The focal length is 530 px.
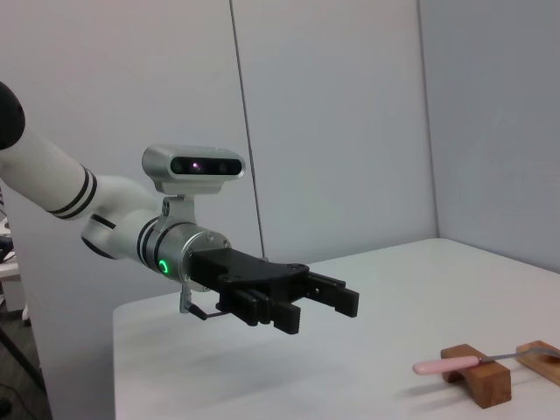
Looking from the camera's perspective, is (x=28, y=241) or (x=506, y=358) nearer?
(x=506, y=358)

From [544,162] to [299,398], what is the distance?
48.2 cm

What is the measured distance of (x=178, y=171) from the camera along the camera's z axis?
49.2cm

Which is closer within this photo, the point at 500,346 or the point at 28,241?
the point at 500,346

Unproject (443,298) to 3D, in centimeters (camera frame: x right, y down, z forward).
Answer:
(20.9, 11.7, 70.9)

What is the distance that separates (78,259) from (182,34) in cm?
39.5

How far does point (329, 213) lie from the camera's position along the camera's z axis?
96.4 centimetres

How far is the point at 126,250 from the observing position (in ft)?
1.76

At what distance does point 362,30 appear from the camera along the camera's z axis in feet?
3.05

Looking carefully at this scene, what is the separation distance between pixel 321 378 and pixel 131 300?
456 mm

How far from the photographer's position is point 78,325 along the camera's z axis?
86.6cm

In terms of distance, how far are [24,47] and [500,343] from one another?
0.76 metres

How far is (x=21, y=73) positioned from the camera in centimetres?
79.5

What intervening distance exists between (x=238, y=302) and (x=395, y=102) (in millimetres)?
658

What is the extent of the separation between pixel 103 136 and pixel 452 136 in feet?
1.90

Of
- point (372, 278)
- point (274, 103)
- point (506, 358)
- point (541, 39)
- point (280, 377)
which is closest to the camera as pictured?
point (506, 358)

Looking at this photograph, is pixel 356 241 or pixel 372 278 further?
pixel 356 241

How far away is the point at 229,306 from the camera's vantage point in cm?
42.0

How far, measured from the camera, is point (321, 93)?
92.8cm

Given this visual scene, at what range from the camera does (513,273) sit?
0.77 m

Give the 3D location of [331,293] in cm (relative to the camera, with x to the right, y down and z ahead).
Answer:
(3.8, 6.9, 44.1)

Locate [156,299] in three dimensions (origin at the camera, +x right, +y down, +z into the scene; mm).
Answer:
(-206, 141, 843)

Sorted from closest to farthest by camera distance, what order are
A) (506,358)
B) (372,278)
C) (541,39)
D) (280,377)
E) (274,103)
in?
(506,358), (280,377), (541,39), (372,278), (274,103)
